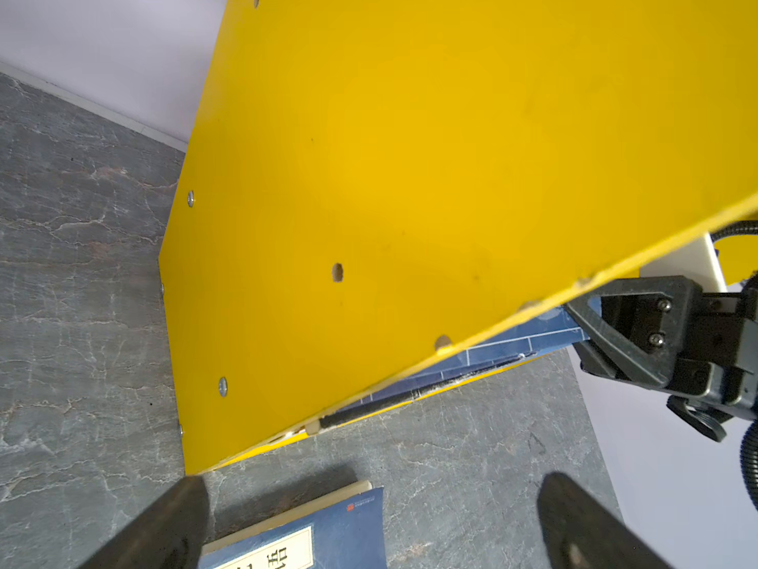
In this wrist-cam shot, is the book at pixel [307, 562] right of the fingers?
Nope.
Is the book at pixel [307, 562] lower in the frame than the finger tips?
Yep.
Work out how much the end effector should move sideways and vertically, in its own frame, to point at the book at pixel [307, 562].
Left: 0.049 m, down: 0.236 m.
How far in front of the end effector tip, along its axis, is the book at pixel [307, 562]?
0.111 m.
